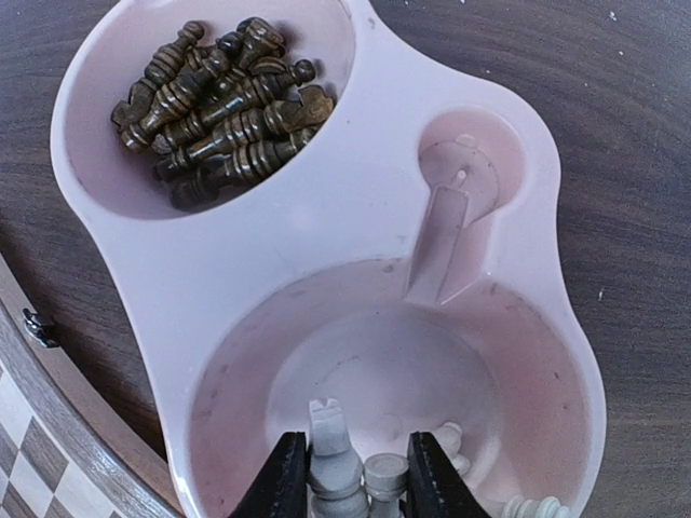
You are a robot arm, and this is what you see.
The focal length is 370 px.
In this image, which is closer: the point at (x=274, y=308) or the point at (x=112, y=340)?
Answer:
The point at (x=274, y=308)
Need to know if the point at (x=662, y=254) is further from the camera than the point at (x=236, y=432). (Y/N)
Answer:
Y
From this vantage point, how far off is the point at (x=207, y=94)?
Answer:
14.1 cm
